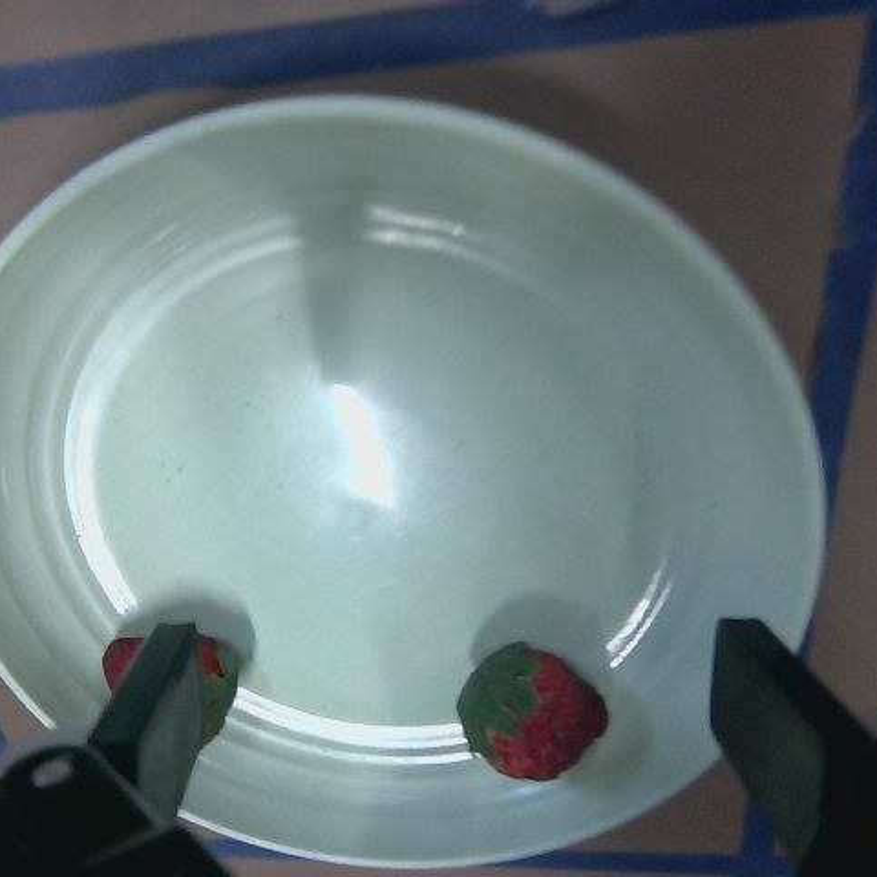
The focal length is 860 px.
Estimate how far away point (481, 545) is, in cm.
20.4
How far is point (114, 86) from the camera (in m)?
0.169
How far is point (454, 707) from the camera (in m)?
0.230
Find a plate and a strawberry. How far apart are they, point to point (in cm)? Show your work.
Plate: at (368, 388), depth ≈ 18.7 cm
Strawberry: at (530, 713), depth ≈ 20.2 cm
Difference in the image plane ≈ 8.5 cm
Depth difference = 20.2 - 18.7 = 1.5 cm
Distance = √(difference in the image plane² + depth difference²) = √(8.5² + 1.5²) = 8.6 cm
